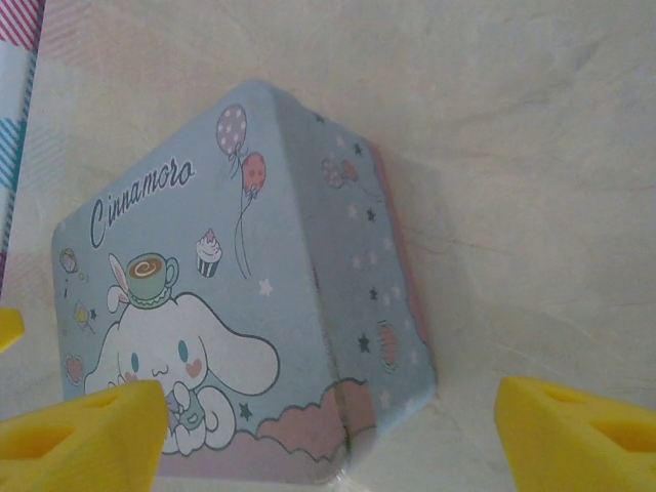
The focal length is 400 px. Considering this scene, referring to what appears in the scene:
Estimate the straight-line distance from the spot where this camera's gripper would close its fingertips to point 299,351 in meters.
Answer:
0.025

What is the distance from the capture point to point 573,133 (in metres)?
0.143

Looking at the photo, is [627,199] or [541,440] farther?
[627,199]

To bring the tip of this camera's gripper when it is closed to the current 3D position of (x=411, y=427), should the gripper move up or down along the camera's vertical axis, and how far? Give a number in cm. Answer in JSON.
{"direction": "down", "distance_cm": 4.3}

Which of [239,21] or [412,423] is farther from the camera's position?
[239,21]

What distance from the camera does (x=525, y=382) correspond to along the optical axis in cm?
8.4

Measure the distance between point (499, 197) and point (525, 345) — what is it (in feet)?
0.188

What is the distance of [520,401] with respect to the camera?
0.083m

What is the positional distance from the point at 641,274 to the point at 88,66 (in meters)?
0.444

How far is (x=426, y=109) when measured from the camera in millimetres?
176

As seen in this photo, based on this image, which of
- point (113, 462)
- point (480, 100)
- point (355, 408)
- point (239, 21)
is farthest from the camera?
point (239, 21)

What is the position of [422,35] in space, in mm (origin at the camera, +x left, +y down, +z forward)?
(-44, -95, 178)

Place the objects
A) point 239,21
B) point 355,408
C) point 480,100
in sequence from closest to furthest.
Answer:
point 355,408, point 480,100, point 239,21

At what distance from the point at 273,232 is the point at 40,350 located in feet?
1.373

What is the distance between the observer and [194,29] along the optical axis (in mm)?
279

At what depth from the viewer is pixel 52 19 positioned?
0.432 metres

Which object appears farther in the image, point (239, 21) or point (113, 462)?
point (239, 21)

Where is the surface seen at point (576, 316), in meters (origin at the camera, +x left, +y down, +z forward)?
(-0.089, 0.024, 0.140)

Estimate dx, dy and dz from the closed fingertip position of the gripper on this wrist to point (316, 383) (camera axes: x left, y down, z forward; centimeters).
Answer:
(0.3, 0.3, 1.9)

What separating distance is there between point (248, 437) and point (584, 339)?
0.389 feet

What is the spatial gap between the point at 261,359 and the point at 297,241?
39mm

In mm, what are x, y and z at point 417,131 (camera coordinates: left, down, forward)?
(-42, -51, 178)

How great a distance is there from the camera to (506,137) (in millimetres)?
156

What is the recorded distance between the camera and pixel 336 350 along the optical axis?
114 mm

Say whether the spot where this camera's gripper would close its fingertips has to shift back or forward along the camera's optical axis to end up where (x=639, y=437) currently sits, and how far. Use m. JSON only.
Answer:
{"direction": "back", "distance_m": 0.023}

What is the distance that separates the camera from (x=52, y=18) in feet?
1.417

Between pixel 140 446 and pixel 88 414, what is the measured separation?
0.59 inches
